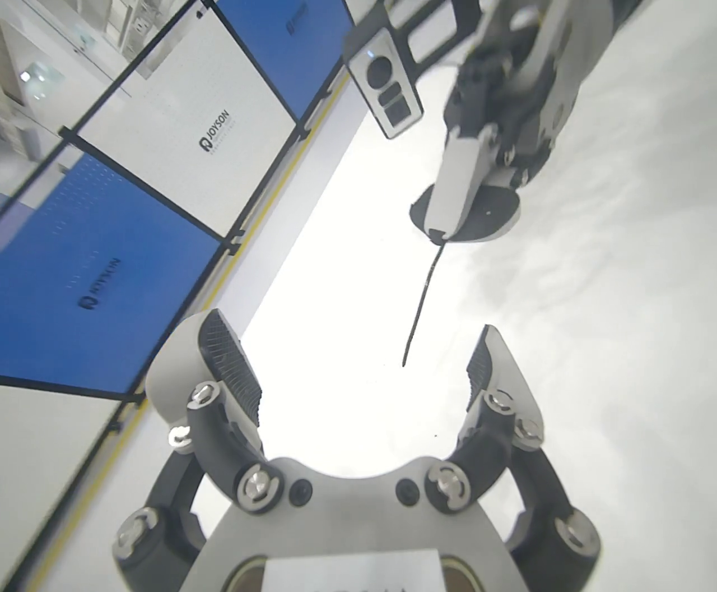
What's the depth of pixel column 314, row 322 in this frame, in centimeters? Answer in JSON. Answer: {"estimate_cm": 38.2}
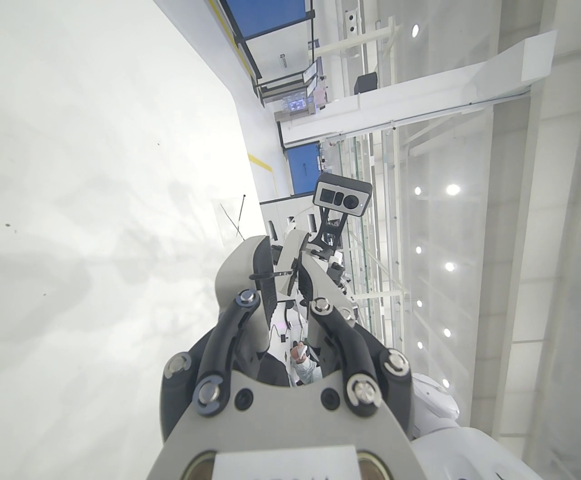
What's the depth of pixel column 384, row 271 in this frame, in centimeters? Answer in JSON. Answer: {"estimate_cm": 519.6}
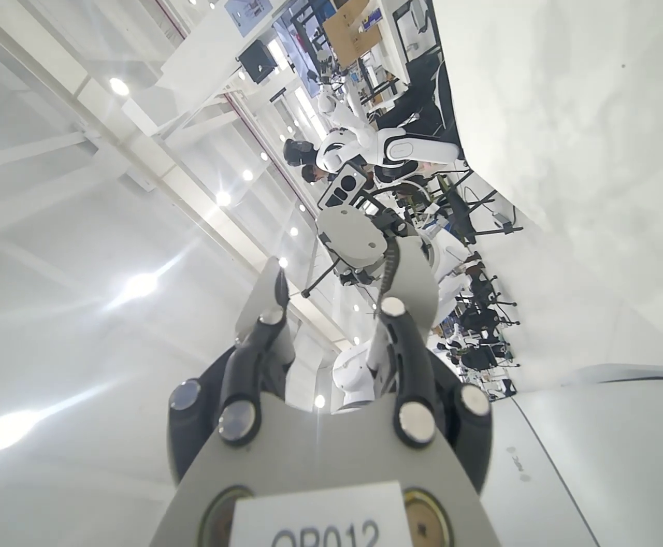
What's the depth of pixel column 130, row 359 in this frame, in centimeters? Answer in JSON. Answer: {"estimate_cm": 379.6}
